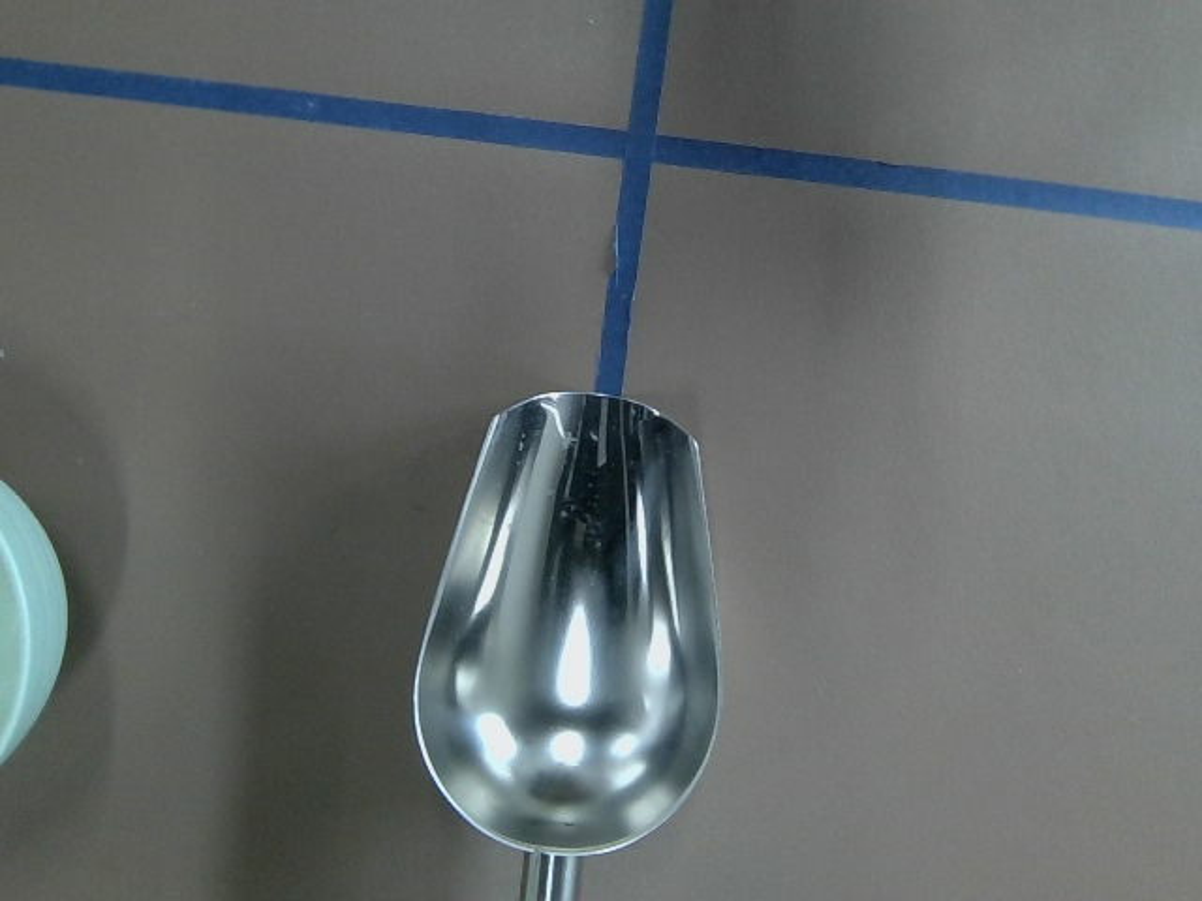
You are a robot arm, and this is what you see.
length of the empty metal scoop at x=562, y=618	5.9 inches
the empty metal scoop at x=562, y=618 width	3.8 inches
